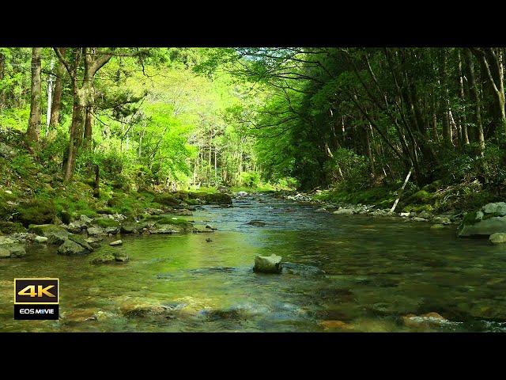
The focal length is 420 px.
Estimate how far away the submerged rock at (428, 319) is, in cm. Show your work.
Edges: (403, 322), (447, 319)
Physical size ≈ 33.3 cm
Size in pixels = √((447 - 403)² + (322 - 319)²) = 44 px
Distance = focal length × physical size / size in pixels = 420 × 33.3 / 44 = 317.9 cm
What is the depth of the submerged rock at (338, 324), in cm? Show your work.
Edges: (319, 324), (352, 324)
Physical size ≈ 24.3 cm
Size in pixels = 352 - 319 = 33 px
Distance = focal length × physical size / size in pixels = 420 × 24.3 / 33 = 309.3 cm
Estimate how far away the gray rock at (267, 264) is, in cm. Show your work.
Edges: (253, 263), (281, 263)
Physical size ≈ 34.3 cm
Size in pixels = 281 - 253 = 28 px
Distance = focal length × physical size / size in pixels = 420 × 34.3 / 28 = 514.5 cm
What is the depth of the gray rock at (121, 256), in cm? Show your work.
Edges: (113, 256), (128, 256)
Physical size ≈ 21.2 cm
Size in pixels = 128 - 113 = 15 px
Distance = focal length × physical size / size in pixels = 420 × 21.2 / 15 = 593.6 cm
